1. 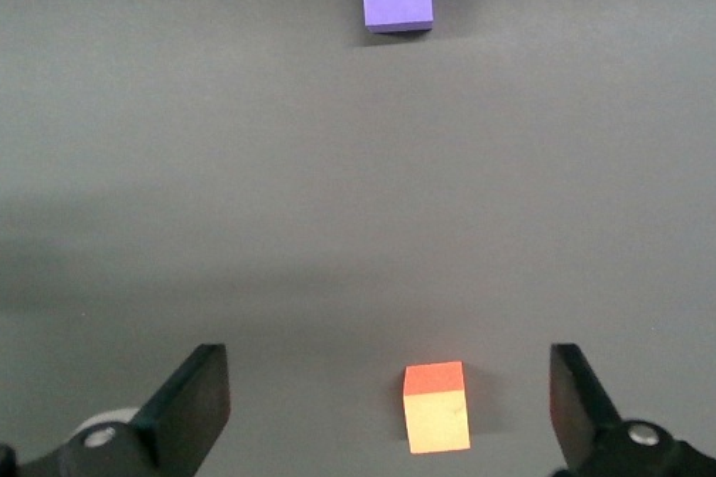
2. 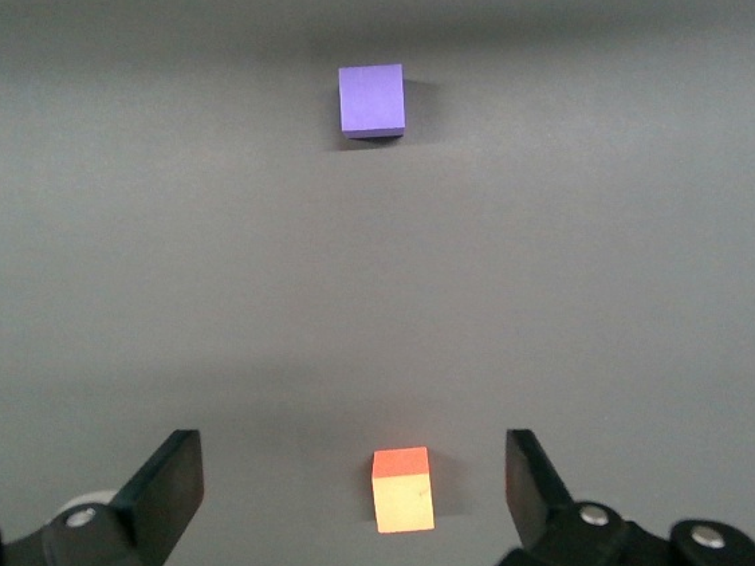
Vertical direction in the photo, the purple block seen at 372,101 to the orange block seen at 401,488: down.
